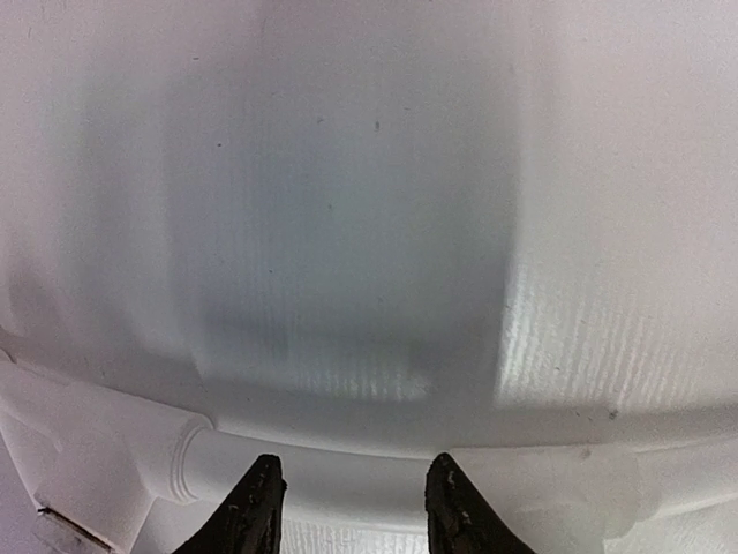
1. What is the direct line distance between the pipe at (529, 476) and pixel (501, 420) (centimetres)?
about 3.1cm
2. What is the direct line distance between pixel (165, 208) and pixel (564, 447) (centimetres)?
about 15.0cm
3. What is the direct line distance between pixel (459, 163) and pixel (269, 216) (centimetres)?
about 5.6cm
